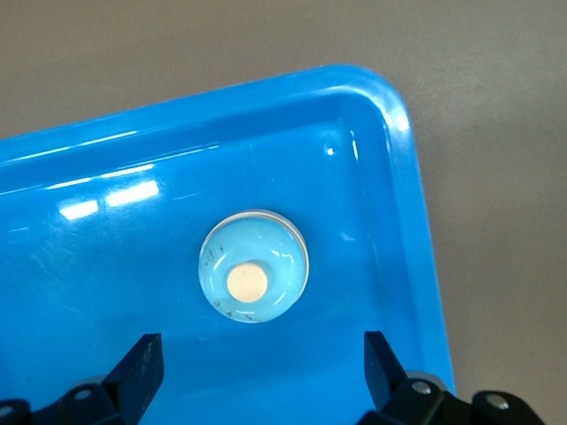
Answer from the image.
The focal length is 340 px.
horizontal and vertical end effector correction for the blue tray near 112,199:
left 9.5 centimetres / up 6.3 centimetres
